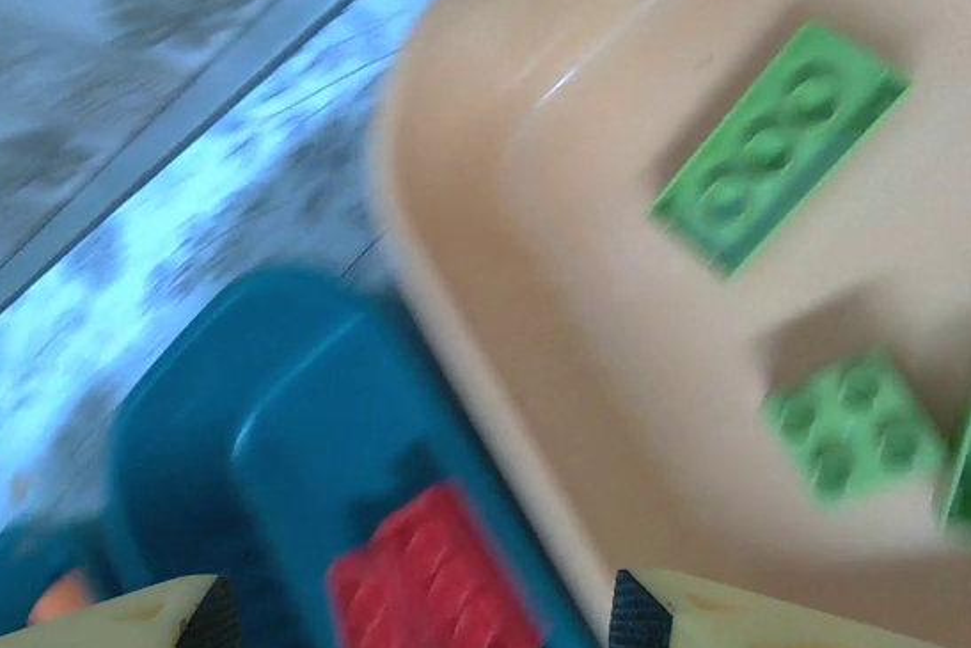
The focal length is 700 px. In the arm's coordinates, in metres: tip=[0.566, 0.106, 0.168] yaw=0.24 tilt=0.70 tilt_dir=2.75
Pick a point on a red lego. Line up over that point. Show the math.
Red lego: pixel (489, 634)
Going straight down, the gripper lands at: (684, 432)
Error right in the image ≈ -0.060 m
Error up in the image ≈ -0.073 m
Image right, in the arm's axes = (cos(yaw), sin(yaw)) = (cos(0.24), sin(0.24)) = (0.971, 0.238)
Image up, in the arm's axes = (-sin(yaw), cos(yaw)) = (-0.238, 0.971)
Move = error right × image right + error up × image up = -0.060 × (0.971, 0.238) + (-0.073) × (-0.238, 0.971) = (-0.041, -0.085) m
Goal = tip + move = (0.566, 0.106) + (-0.041, -0.085) = (0.525, 0.021) m
Length of the move = √((-0.041)² + (-0.085)²) = 0.094 m
Already lined up (within 0.02 m)? 0.094 ≥ 0.02, so no
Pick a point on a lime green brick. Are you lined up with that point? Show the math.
Lime green brick: pixel (815, 102)
Going straight down, the gripper lands at: (684, 432)
Error right in the image ≈ 0.036 m
Error up in the image ≈ 0.093 m
Image right, in the arm's axes = (cos(yaw), sin(yaw)) = (cos(0.24), sin(0.24)) = (0.971, 0.238)
Image up, in the arm's axes = (-sin(yaw), cos(yaw)) = (-0.238, 0.971)
Move = error right × image right + error up × image up = 0.036 × (0.971, 0.238) + 0.093 × (-0.238, 0.971) = (0.013, 0.099) m
Goal = tip + move = (0.566, 0.106) + (0.013, 0.099) = (0.579, 0.205) m
Length of the move = √(0.013² + 0.099²) = 0.100 m
Lined up (within 0.02 m)? 0.100 ≥ 0.02, so no
